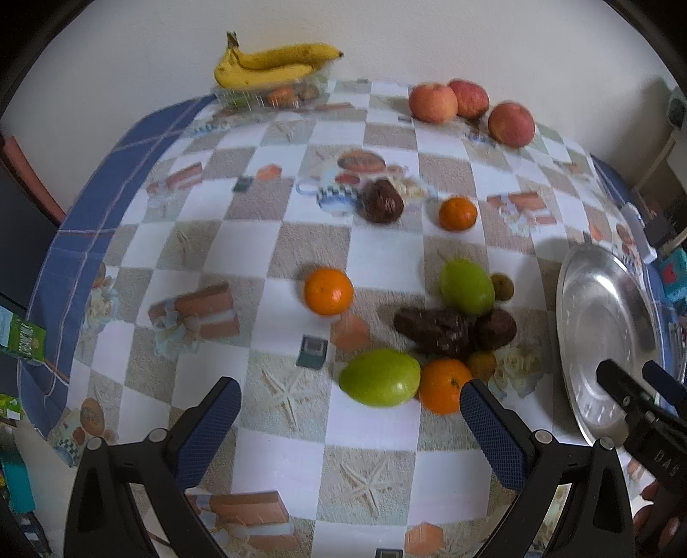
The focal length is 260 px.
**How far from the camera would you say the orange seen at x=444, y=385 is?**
0.154 m.

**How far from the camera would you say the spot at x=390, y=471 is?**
0.160 m.

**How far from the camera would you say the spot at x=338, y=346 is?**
0.194 m.

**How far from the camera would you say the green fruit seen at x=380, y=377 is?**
0.155 m.

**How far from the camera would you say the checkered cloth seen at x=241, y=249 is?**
0.227 m.

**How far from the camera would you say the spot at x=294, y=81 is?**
0.278 m.

